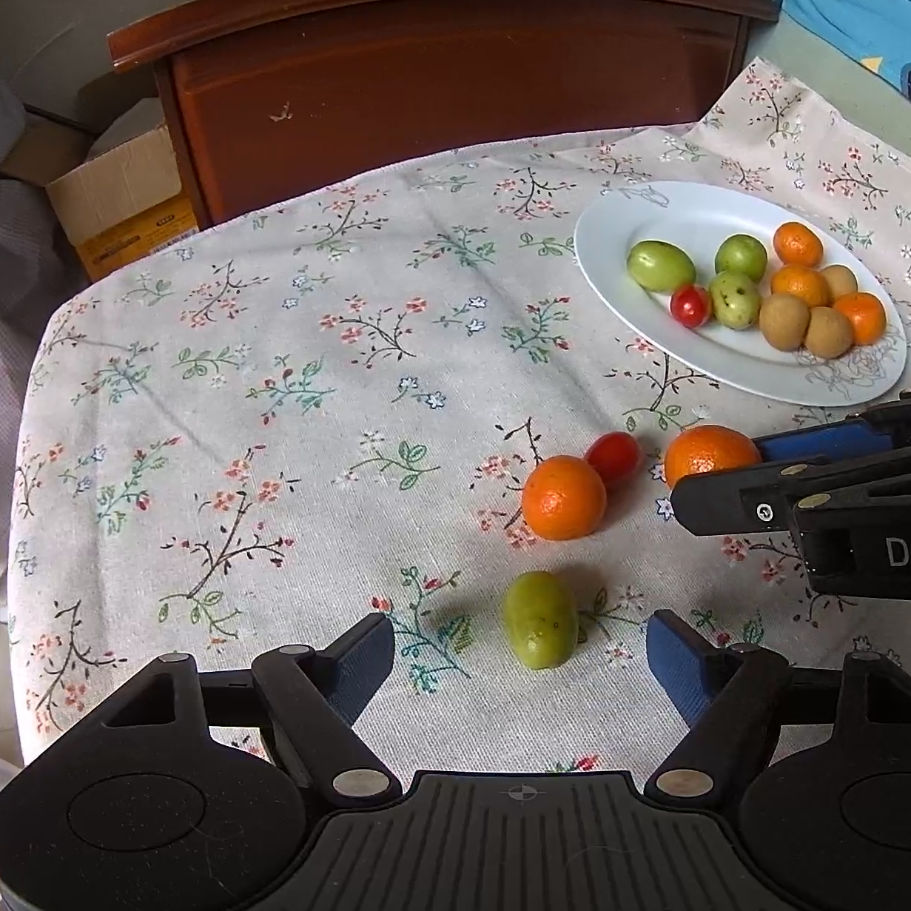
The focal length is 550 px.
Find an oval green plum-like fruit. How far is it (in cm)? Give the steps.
Pixel: (539, 618)
Edges: (530, 571), (550, 668)
Size in the image = sqrt((550 - 530)^2 + (668 - 571)^2) = 99 px
True size: about 3.1 cm
Distance from the camera = focal length * true size / size in the image = 550 * 3.1 / 99 = 17.2 cm
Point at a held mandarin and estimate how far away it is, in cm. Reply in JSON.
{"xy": [708, 455], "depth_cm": 16.7}
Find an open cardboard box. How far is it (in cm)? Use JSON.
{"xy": [123, 200], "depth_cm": 33.4}
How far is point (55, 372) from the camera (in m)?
0.233
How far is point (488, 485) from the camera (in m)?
0.212
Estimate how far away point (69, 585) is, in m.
0.170
